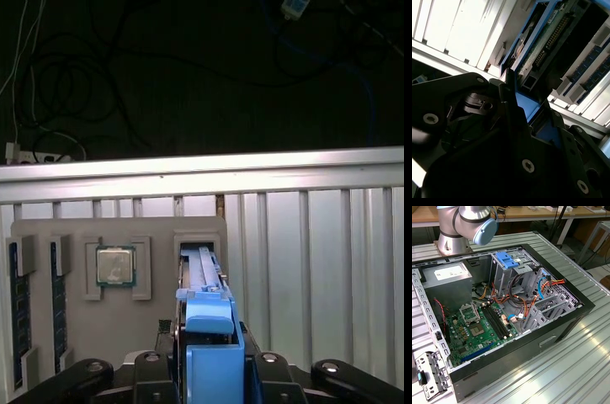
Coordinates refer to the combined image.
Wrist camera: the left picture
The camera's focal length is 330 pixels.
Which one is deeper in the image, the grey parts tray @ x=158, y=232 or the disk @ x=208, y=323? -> the grey parts tray
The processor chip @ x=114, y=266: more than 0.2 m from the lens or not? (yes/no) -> yes
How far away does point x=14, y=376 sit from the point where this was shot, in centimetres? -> 28.4 cm
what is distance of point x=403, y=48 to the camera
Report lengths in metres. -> 1.164 m
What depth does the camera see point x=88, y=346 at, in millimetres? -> 316 mm
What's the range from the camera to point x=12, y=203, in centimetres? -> 31.7 cm
